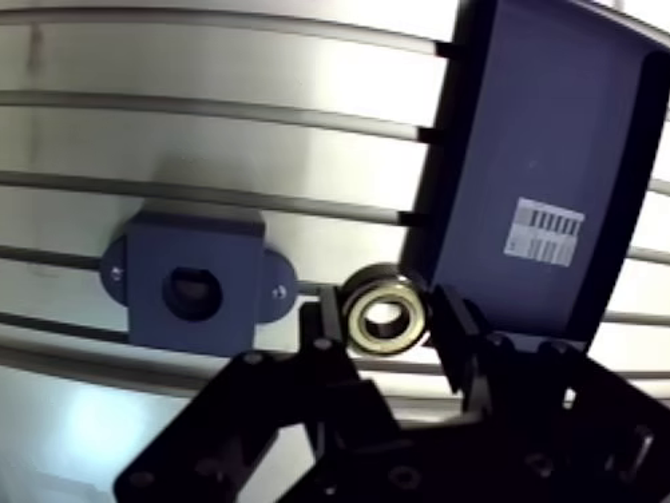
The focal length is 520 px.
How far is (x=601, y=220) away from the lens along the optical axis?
300 mm

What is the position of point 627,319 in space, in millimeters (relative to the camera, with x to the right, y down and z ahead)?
(224, 50, 342)

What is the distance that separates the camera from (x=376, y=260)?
0.304 metres

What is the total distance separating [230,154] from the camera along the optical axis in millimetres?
275

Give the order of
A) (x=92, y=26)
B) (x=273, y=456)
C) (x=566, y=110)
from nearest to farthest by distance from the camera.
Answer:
(x=92, y=26) < (x=566, y=110) < (x=273, y=456)

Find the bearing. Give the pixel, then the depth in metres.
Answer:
[385, 290], 0.172 metres

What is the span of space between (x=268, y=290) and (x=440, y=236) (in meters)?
0.102

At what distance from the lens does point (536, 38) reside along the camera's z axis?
0.260 m

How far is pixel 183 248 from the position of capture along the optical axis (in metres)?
0.265

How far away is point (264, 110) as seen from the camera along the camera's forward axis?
0.274m

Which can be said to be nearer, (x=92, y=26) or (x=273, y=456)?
(x=92, y=26)

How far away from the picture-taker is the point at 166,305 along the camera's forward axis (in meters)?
0.276

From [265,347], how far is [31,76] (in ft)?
0.722

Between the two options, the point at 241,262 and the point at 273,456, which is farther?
the point at 273,456

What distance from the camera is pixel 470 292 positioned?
1.015ft

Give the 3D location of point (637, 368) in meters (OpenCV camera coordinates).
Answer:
(0.246, 0.093, 0.355)

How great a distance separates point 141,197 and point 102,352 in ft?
0.369

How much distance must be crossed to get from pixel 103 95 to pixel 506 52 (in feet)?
0.750
